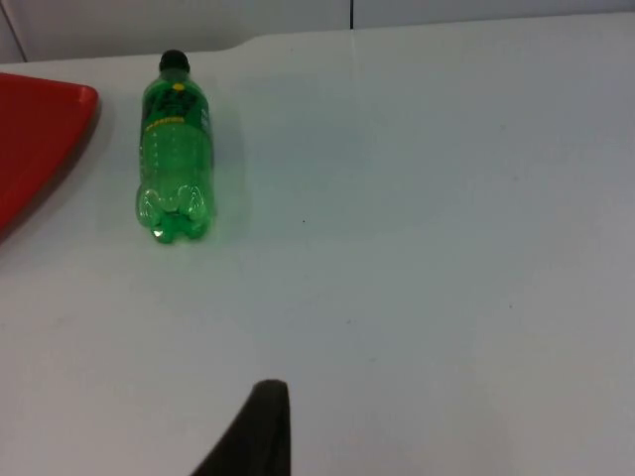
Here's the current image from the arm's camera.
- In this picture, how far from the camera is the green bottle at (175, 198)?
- 48.9 cm
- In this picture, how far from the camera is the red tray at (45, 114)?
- 63.4 cm
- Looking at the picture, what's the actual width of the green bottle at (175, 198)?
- 6.1 cm
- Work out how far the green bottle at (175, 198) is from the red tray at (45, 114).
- 24.3 cm
